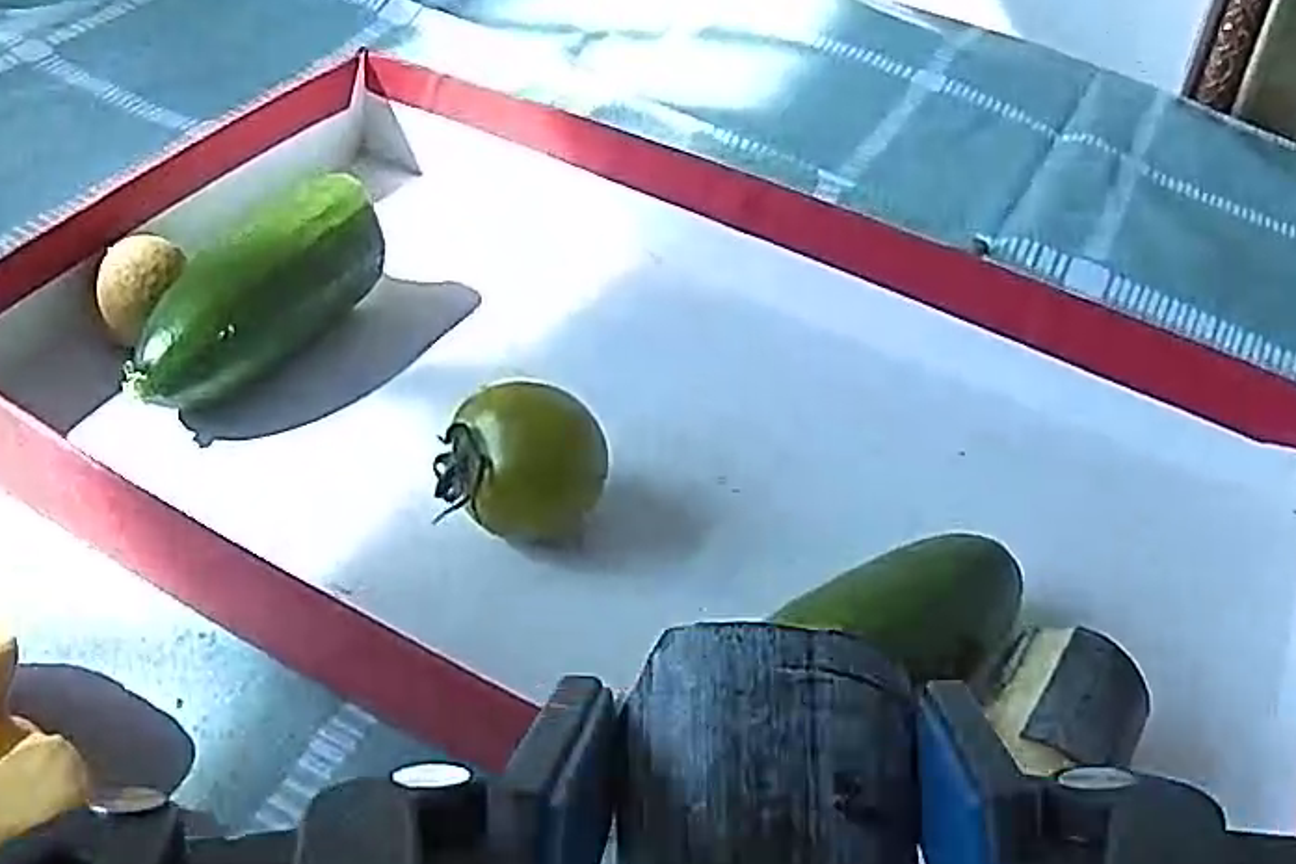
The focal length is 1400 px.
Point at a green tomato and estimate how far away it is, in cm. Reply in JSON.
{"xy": [528, 459], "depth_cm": 28.2}
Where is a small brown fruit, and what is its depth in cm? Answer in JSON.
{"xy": [138, 283], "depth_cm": 31.0}
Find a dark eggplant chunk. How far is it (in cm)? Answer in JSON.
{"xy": [770, 788], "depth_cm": 12.6}
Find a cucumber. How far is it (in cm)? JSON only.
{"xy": [259, 287], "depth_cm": 31.0}
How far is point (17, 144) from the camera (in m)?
0.387
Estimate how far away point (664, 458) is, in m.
0.330
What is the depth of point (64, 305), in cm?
31.3
